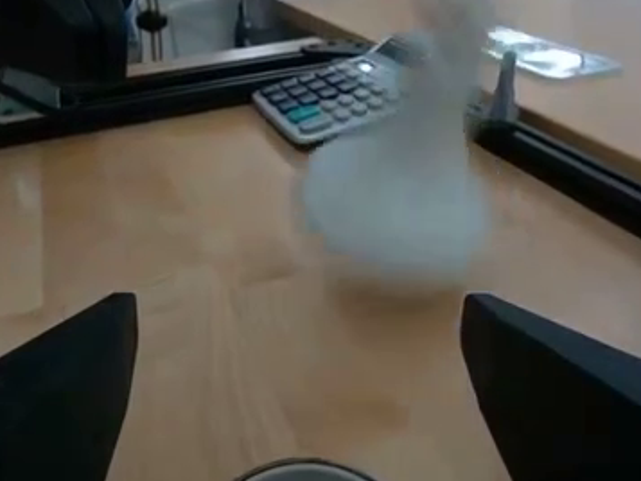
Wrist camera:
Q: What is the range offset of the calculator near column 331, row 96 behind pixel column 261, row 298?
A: ~17.8 centimetres
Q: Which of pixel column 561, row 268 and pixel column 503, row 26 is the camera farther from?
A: pixel column 503, row 26
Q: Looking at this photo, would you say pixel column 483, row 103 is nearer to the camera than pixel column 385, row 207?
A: no
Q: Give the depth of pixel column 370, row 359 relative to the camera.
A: ~24.5 centimetres
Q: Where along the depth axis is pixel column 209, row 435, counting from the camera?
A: ~21.2 centimetres
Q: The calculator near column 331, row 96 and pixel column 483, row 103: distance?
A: ~11.1 centimetres
